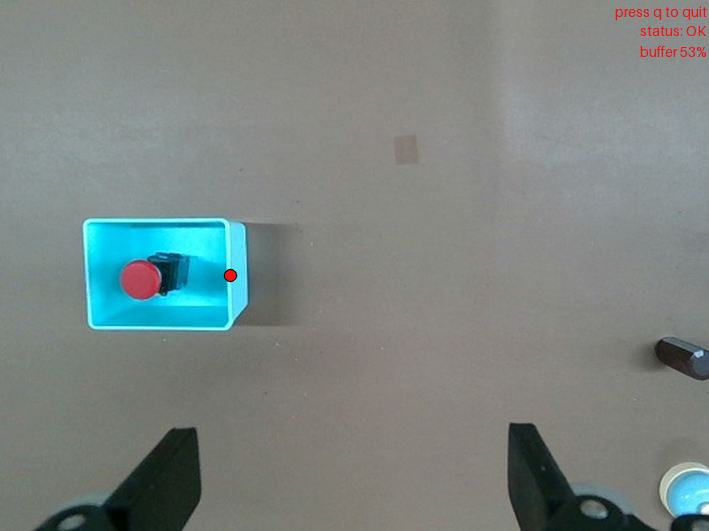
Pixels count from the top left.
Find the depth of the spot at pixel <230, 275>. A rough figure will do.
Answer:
about 20 inches
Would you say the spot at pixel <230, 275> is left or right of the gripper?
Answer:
left
